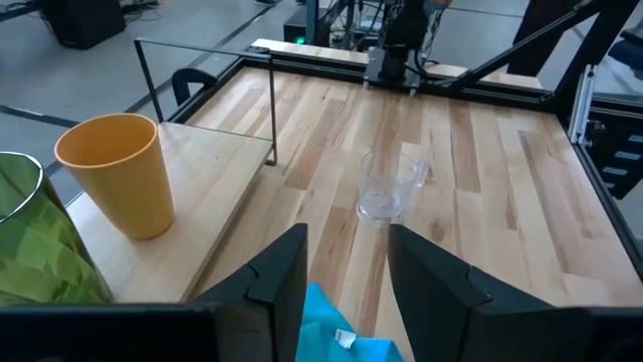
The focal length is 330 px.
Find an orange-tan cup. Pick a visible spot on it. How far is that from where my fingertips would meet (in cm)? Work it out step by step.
Where the fingertips would meet: pixel (353, 240), depth ≈ 11.0 cm
Orange-tan cup: pixel (108, 150), depth ≈ 33.6 cm
Forward = object depth − fingertip depth = 33.6 − 11.0 = 22.6 cm
Right of the fingertips ≈ -23.5 cm
Down from the fingertips ≈ -5.4 cm
Total distance = √(forward² + right² + down²) = √(22.6² + (-23.5)² + (-5.4)²) = 33.0 cm
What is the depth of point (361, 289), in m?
0.391
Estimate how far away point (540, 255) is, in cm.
43.8
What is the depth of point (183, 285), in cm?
33.7
